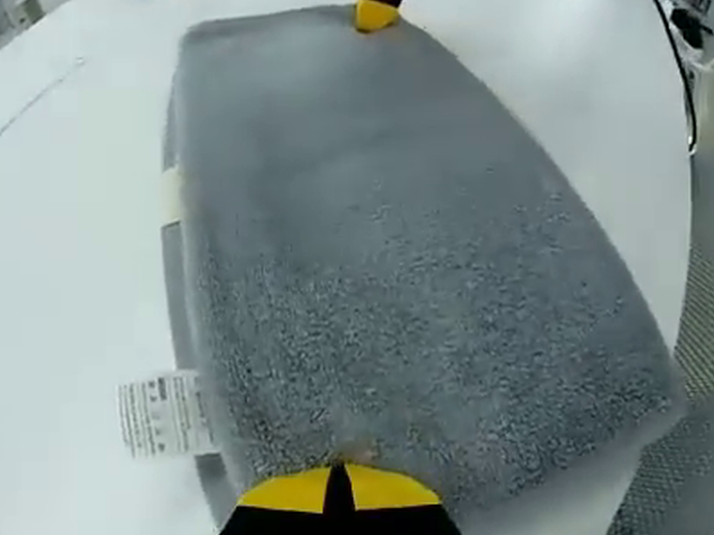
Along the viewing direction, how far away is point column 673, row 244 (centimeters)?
Looks like 17.2 centimeters.
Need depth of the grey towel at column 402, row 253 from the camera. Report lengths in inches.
5.7 inches from the camera.
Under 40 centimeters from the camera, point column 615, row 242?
yes
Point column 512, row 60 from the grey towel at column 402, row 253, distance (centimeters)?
roughly 22.6 centimeters
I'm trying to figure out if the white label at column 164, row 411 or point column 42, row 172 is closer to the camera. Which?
The closer one is the white label at column 164, row 411.
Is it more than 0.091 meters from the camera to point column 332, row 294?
yes
